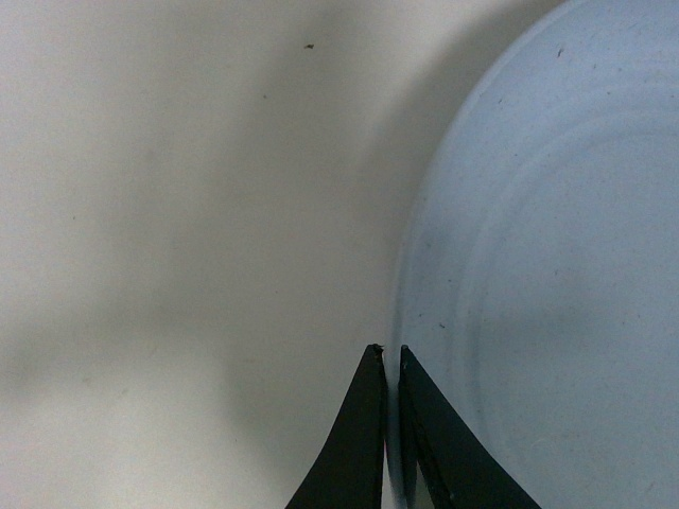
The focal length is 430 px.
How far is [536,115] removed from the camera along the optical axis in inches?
4.86

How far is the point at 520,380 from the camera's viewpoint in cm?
12.1

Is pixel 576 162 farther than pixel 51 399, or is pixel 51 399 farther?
pixel 576 162

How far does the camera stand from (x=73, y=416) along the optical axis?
0.106m

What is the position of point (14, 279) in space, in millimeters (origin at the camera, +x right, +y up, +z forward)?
(-81, -5, 104)

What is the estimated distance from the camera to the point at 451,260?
0.118 m

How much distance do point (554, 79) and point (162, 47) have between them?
4.40 inches

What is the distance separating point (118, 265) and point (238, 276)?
0.100 ft

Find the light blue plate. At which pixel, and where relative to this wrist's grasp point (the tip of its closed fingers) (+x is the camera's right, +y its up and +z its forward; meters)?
[552, 265], offset (0.054, 0.020, 0.023)

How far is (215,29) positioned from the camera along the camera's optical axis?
4.66 inches

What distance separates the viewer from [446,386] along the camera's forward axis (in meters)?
0.115

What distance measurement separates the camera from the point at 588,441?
12.3cm

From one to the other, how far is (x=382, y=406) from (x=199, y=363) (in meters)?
0.055

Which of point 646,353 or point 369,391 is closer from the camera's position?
point 369,391

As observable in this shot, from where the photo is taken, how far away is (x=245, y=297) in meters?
0.115

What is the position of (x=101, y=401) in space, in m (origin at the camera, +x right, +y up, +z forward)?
(-0.061, -0.036, 0.107)

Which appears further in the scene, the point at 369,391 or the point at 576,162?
the point at 576,162

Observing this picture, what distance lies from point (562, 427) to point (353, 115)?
0.110 m
